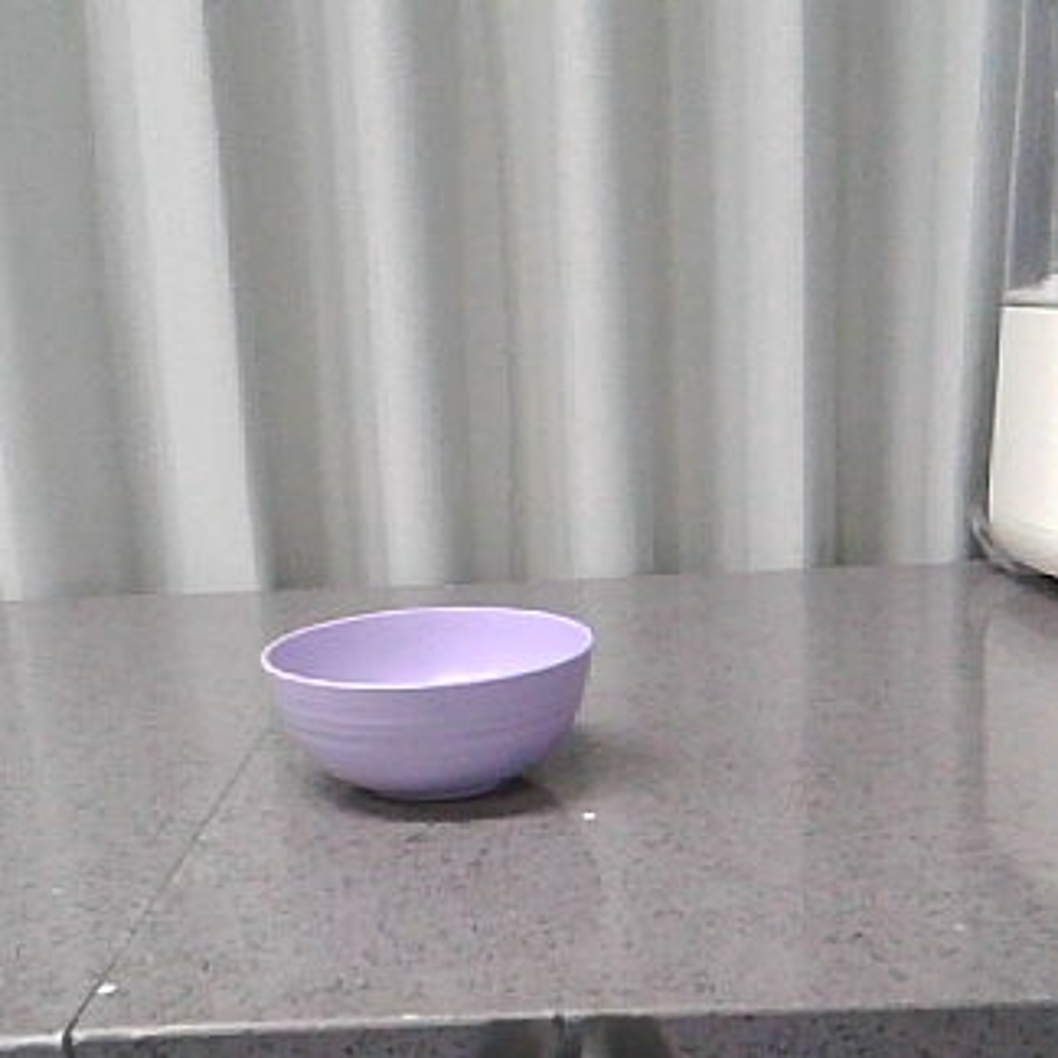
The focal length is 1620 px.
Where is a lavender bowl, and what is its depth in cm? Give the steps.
Pixel: (419, 703)
Edge pixels: (275, 703), (579, 703)
Apparent size = 579 − 275 = 304 px
Actual size ≈ 11.4 cm
Depth = focal length × actual size ÷ apparent size = 1620 × 11.4 ÷ 304 = 60.8 cm
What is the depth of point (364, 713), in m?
0.59
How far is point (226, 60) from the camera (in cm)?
97.6
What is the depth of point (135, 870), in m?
0.57
